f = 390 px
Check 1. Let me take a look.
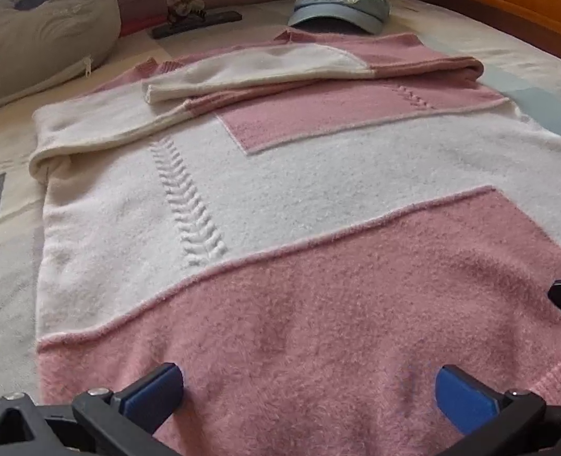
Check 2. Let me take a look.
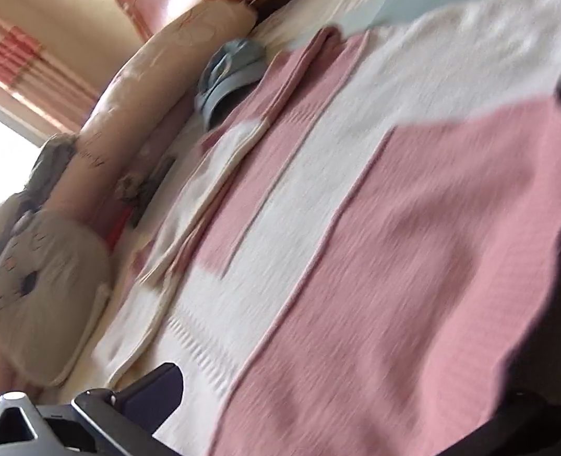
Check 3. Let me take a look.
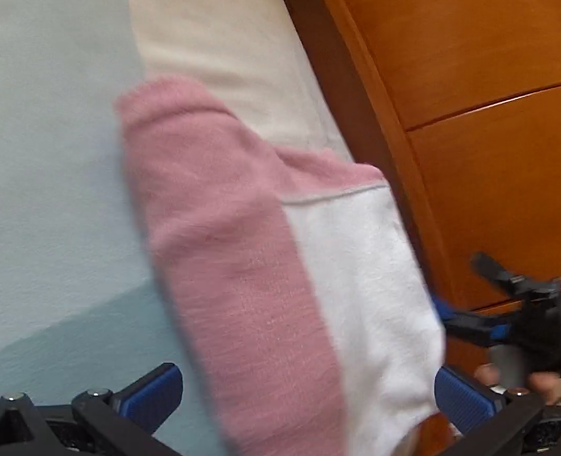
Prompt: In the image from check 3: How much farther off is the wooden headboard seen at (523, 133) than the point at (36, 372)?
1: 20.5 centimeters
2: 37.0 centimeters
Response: 2

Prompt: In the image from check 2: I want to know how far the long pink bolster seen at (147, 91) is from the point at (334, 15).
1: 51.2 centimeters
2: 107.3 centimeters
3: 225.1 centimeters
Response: 1

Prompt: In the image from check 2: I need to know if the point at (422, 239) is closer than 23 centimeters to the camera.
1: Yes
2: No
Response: 1

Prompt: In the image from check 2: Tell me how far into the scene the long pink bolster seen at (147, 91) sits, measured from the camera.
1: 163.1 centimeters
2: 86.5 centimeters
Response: 2

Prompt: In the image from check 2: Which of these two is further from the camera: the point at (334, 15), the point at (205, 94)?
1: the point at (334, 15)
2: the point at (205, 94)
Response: 2

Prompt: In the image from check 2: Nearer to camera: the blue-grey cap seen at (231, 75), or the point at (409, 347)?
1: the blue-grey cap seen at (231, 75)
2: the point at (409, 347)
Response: 2

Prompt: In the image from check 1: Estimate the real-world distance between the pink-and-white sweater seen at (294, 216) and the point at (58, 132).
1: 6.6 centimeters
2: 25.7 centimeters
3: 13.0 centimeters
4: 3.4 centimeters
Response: 2

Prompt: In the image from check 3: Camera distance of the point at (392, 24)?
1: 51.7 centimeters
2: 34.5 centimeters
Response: 1

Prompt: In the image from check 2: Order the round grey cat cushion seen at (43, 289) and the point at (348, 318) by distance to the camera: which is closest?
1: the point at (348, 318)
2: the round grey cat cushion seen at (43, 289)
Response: 1

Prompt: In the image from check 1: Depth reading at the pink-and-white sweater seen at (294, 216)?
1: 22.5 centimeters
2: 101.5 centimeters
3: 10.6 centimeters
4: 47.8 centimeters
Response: 1

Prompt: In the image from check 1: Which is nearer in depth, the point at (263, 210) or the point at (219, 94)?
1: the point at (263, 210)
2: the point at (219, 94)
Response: 1

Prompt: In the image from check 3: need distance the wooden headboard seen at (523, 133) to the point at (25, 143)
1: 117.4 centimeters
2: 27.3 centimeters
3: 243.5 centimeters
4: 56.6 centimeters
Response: 4

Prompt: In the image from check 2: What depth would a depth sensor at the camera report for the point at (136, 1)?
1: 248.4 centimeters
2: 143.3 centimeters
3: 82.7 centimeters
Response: 2

